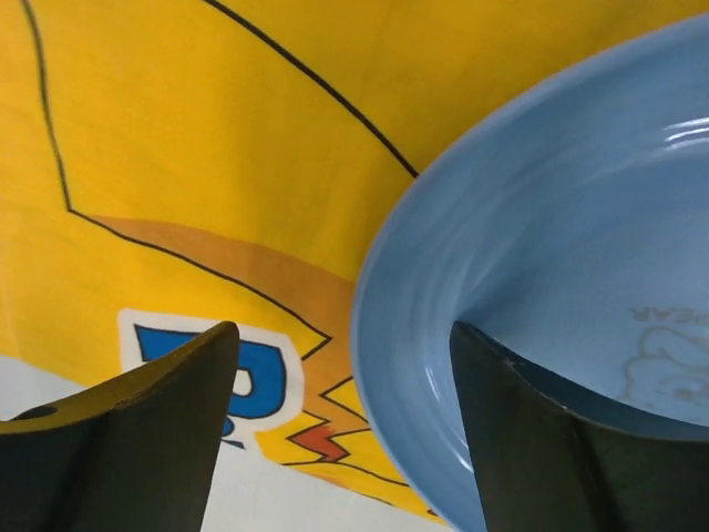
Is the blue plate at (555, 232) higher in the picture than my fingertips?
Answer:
Yes.
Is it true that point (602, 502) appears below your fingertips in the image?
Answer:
Yes.
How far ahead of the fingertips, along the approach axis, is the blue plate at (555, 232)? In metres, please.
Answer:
Moving straight along its axis, the tool tip reaches the level of the blue plate at (555, 232) after 0.006m.
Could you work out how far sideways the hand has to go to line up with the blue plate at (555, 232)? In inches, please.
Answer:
Measured left/right from the fingertips, the blue plate at (555, 232) sits 2.4in to the right.
